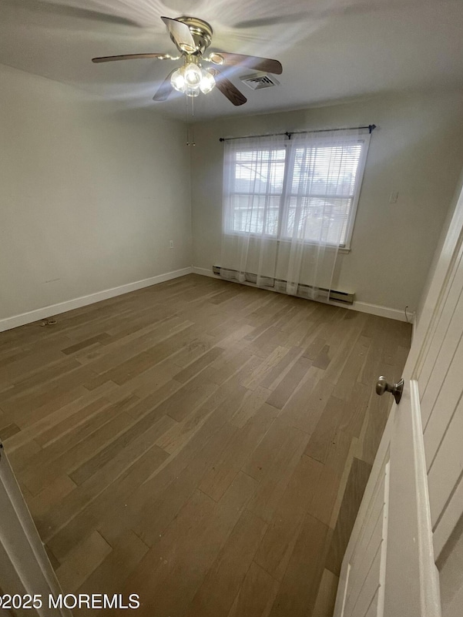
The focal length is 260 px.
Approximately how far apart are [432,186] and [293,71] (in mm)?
1786

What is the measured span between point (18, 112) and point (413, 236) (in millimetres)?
4173

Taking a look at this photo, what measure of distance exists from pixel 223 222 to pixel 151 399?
305 centimetres

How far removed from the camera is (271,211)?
3647 millimetres

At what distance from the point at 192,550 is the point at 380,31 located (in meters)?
3.04

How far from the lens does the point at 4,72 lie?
2254 millimetres

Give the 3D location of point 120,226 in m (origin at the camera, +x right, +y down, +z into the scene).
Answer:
(-1.52, -1.13, 3.56)

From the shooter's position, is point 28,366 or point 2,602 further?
point 28,366

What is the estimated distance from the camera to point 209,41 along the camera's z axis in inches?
68.7

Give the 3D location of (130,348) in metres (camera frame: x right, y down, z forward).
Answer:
(-0.96, 0.38, 2.50)

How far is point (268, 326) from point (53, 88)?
129 inches

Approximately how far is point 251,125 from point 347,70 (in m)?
1.64

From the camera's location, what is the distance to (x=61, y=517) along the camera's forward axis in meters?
1.21

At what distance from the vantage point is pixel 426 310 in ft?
2.52

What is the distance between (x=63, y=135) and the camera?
275cm

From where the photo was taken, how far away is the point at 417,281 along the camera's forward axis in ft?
9.77

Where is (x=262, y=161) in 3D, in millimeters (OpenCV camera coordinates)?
(419, -2006, 3511)

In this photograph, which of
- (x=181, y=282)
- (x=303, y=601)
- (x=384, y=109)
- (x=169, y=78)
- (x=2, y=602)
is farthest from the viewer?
(x=181, y=282)

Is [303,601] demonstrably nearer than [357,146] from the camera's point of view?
Yes

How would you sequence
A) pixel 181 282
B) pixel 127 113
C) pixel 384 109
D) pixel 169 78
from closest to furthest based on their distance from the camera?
pixel 169 78
pixel 384 109
pixel 127 113
pixel 181 282

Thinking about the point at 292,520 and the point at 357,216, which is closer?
the point at 292,520

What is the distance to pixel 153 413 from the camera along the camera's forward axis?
5.82 feet

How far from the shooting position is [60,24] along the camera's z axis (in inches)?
66.1
